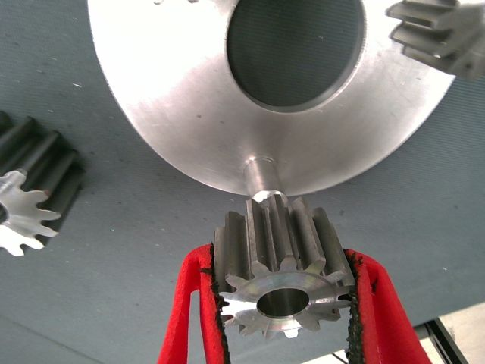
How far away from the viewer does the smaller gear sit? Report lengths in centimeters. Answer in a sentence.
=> It's about 7.9 centimeters away.
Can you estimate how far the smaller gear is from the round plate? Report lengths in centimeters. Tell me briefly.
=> About 7.5 centimeters apart.
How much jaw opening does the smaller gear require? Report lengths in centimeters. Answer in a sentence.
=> I'd put it at 3.7 centimeters.
